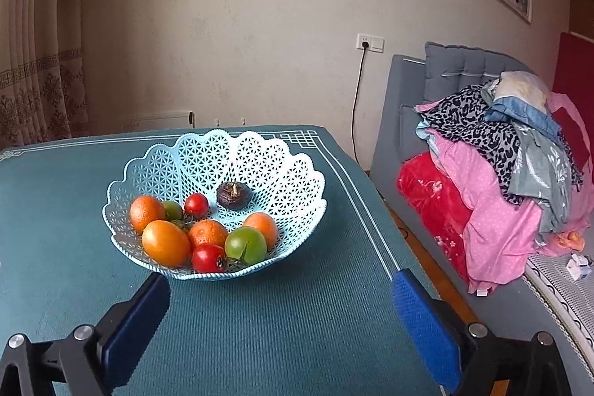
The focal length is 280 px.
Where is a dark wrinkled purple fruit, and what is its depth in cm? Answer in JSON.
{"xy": [232, 194], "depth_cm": 29.6}
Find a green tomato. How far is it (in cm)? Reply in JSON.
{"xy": [244, 243], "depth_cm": 21.1}
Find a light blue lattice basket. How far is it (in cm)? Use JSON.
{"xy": [284, 182], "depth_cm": 31.9}
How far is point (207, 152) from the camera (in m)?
0.342
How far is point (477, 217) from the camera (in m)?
0.938
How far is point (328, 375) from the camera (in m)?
0.171
